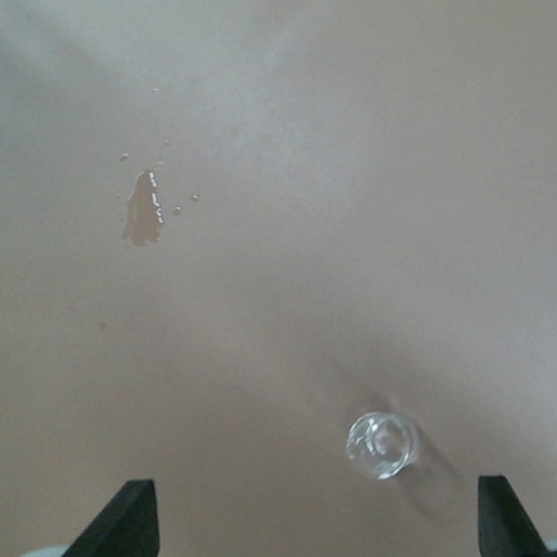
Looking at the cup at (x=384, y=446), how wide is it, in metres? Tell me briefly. Around 0.068 m, I'd say.
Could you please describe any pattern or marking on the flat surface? The surface is plain and greyish-brown, with a small wet patch and a few droplets on it.
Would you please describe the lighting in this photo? Soft and rather dim, with faint reflections
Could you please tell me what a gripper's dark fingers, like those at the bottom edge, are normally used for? Grasping and holding objects
